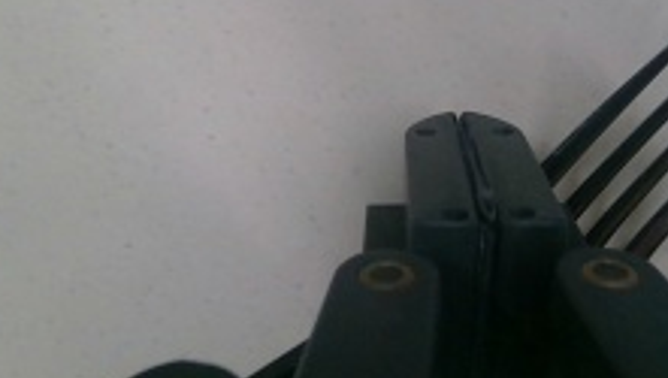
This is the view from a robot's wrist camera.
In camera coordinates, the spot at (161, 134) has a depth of 11.5cm.
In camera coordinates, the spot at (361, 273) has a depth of 7.4cm.
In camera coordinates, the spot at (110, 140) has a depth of 11.6cm.
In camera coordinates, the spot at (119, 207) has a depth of 11.6cm.
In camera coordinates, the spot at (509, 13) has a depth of 10.9cm.
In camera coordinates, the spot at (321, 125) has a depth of 11.3cm.
